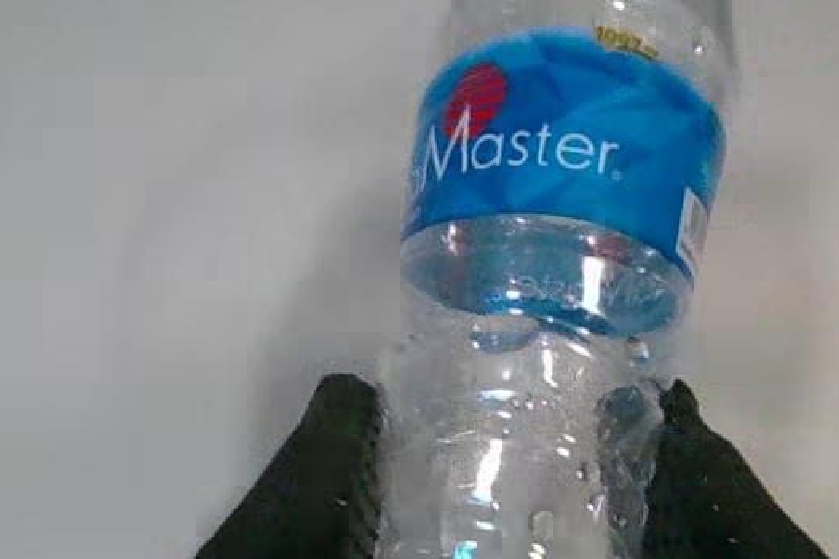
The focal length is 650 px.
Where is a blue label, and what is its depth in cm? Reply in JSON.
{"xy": [541, 122], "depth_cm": 8.9}
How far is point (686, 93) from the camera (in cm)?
9.5
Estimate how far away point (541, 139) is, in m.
0.09
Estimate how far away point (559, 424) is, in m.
0.08
